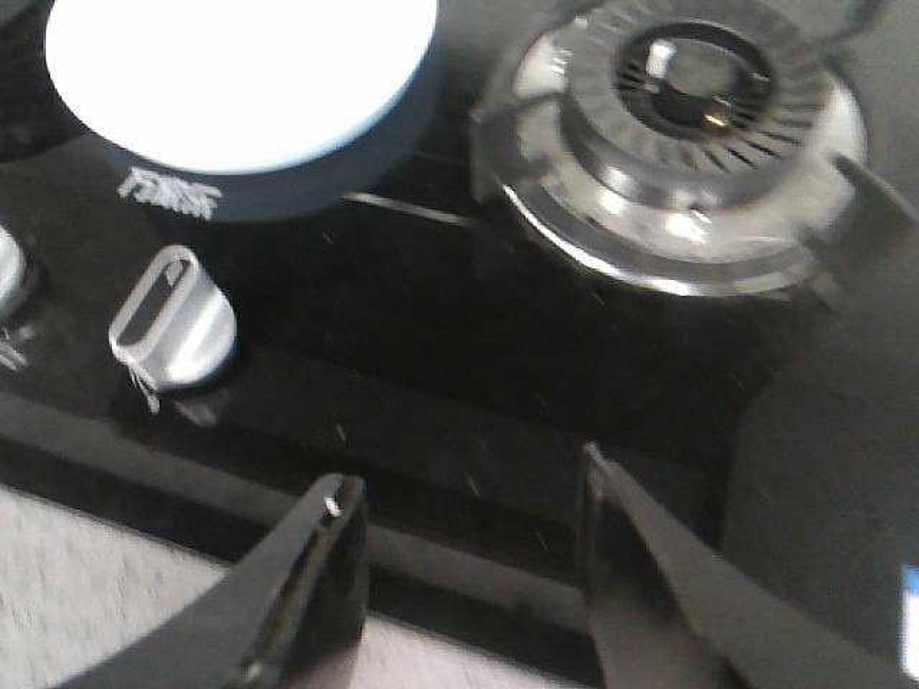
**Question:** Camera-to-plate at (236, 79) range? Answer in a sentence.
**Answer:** The depth is 34.7 cm.

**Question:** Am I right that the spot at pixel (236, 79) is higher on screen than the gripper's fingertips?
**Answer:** Yes.

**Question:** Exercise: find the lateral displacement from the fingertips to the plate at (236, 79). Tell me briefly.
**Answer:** 11.2 cm left to line up with the plate at (236, 79).

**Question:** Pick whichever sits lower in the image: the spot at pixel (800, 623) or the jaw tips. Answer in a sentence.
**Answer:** The spot at pixel (800, 623) is lower in the image.

